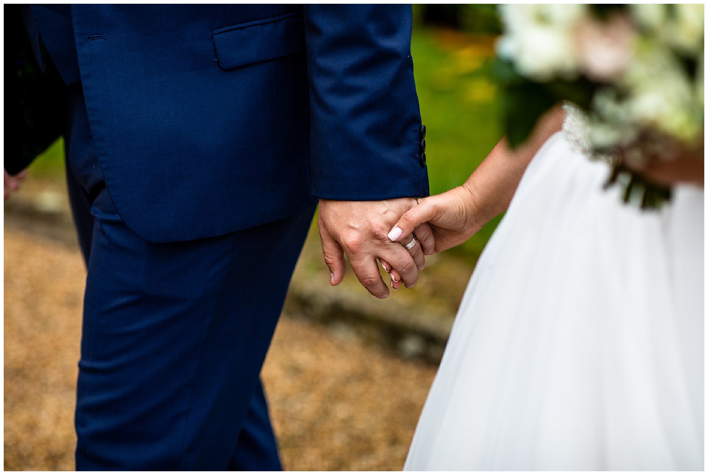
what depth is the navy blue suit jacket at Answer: ~94.8 cm
